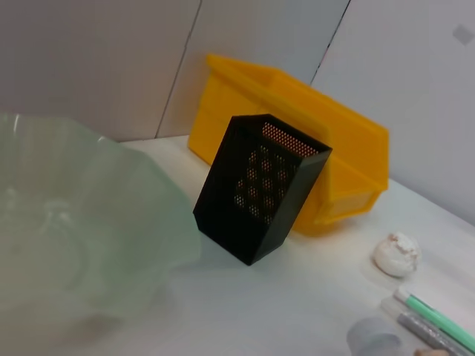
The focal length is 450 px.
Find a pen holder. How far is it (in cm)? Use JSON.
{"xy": [268, 165], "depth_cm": 36.3}
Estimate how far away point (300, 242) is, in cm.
46.3
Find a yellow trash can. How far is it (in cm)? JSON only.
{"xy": [241, 88], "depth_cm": 49.3}
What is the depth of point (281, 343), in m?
0.32
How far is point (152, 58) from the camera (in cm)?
47.3
